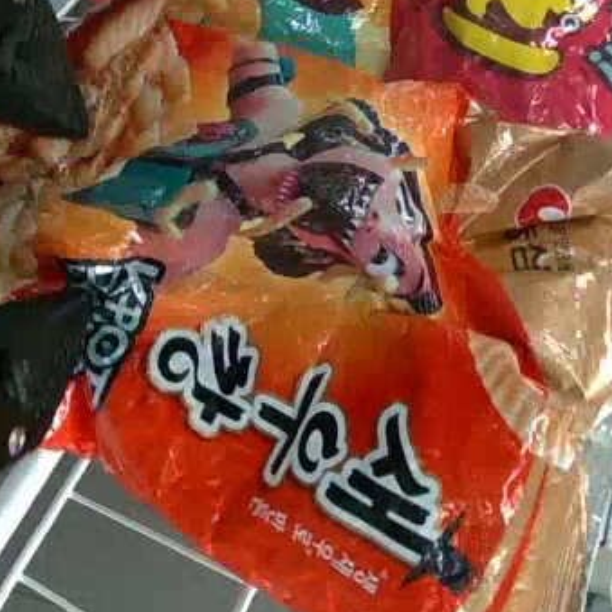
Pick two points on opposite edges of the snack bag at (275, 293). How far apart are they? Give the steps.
Real span ≈ 13.2 cm
Edges: (198, 545), (346, 68)
Span in pixels = √((346 - 198)² + (545 - 68)²) = 499 px
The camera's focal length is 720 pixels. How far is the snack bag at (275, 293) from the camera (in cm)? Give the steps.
Distance from the camera = focal length × real span / span in pixels = 720 × 13.2 / 499 = 19.0 cm
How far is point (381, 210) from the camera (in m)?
0.17
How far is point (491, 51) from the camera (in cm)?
21.4
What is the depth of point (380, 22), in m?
0.23
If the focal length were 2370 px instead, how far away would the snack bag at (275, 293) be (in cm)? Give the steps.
Distance from the camera = focal length × real span / span in pixels = 2370 × 13.2 / 499 = 62.7 cm
